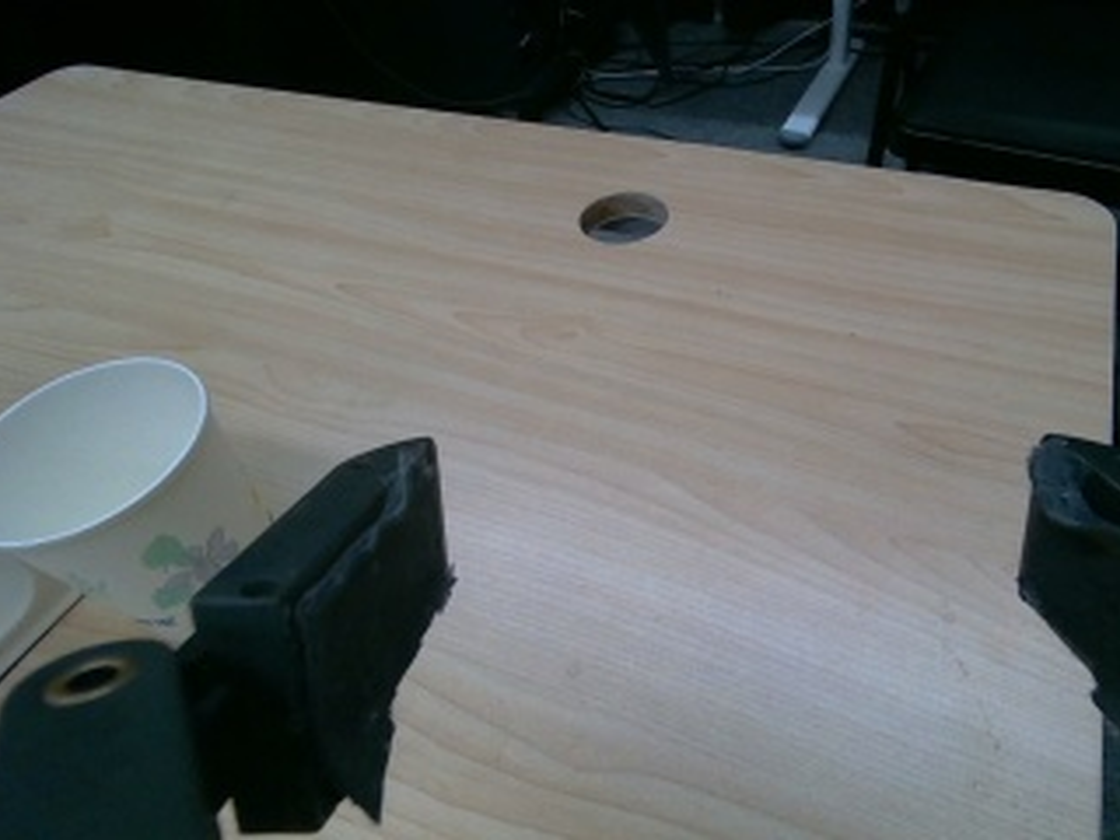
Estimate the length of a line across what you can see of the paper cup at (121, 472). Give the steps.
Real span ~ 7.2 cm
Edges: (68, 584), (174, 363)
Apparent span = sqrt((174 - 68)**2 + (584 - 363)**2) = 245 px
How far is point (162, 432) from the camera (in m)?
0.25
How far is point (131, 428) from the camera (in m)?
0.25
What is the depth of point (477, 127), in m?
0.50
